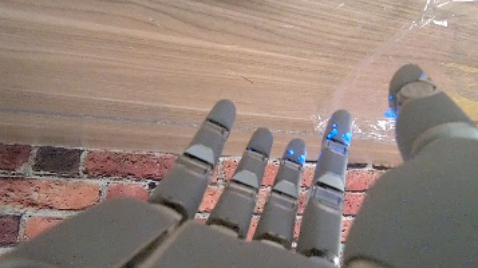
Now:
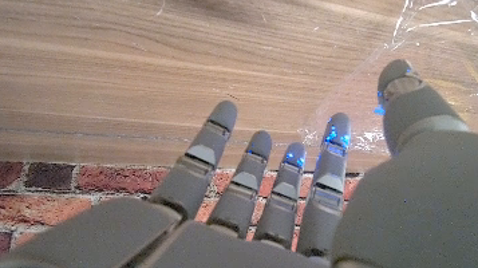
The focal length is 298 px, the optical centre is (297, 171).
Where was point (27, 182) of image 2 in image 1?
[35, 166]
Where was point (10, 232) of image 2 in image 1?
[18, 215]
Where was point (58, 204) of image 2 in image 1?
[66, 188]
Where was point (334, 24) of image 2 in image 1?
[360, 1]
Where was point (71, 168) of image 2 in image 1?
[79, 152]
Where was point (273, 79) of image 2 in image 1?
[290, 61]
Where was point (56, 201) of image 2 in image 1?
[65, 185]
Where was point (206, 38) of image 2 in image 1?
[225, 14]
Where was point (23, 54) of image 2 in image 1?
[35, 28]
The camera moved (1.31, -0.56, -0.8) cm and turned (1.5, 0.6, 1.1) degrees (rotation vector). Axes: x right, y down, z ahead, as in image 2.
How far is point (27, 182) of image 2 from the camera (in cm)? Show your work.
Same point in image 1: (35, 166)
Lens distortion: small
Without the rotation = (35, 166) rotated by (-1.5, -0.6, -1.1) degrees = (29, 179)
Disparity in y = 179 − 182 = -3 px, too small to triangulate
Depth by eye ≈ 63.5 cm
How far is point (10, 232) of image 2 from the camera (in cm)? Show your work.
Same point in image 1: (18, 215)
Lens distortion: small
Without the rotation = (18, 215) rotated by (-1.5, -0.6, -1.1) degrees = (12, 229)
Disparity in y = 229 − 232 = -3 px, too small to triangulate
Depth by eye ≈ 61.3 cm
